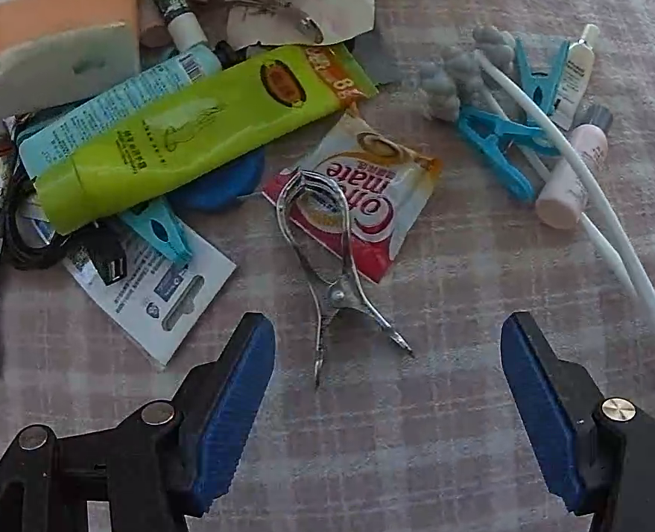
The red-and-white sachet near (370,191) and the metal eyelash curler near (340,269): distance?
34 mm
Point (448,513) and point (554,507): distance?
49 mm
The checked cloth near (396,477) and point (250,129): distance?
154 mm
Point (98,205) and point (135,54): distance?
70 mm
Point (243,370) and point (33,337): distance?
159 mm
